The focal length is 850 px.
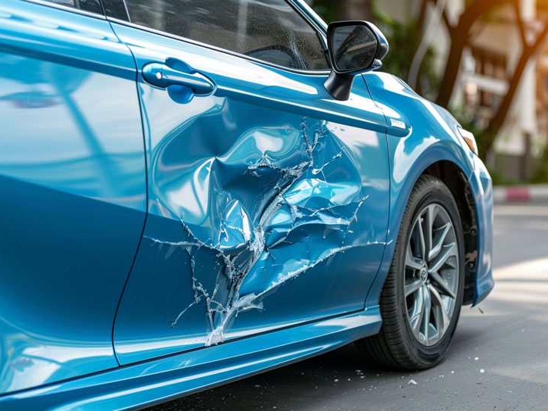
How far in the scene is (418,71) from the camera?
17.6 meters

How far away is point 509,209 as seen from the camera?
46.6 feet

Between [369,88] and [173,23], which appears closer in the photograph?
[173,23]

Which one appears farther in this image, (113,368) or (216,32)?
(216,32)

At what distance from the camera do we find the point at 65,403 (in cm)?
194

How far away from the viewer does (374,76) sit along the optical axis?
328 cm

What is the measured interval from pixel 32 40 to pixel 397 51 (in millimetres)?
15902

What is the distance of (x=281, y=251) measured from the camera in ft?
8.46

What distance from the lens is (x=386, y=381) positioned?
3287 mm

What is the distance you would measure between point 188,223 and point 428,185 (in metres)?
1.45

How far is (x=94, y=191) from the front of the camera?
199 centimetres

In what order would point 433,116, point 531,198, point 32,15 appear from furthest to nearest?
point 531,198, point 433,116, point 32,15

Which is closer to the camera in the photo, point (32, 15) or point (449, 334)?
point (32, 15)

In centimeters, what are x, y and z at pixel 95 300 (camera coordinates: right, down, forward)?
(-43, 23, 206)

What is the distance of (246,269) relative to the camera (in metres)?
2.45

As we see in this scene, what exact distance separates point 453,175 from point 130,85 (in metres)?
1.97

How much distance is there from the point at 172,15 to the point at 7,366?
43.5 inches

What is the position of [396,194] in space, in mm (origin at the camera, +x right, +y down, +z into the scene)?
(457, -42, 3133)

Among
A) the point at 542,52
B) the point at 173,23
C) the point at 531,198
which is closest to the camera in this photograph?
the point at 173,23

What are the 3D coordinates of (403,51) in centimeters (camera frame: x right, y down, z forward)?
(266, -315, 1728)

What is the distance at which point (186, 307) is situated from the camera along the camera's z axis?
230 centimetres

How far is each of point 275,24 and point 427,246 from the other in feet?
3.78

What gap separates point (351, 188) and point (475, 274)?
113 centimetres
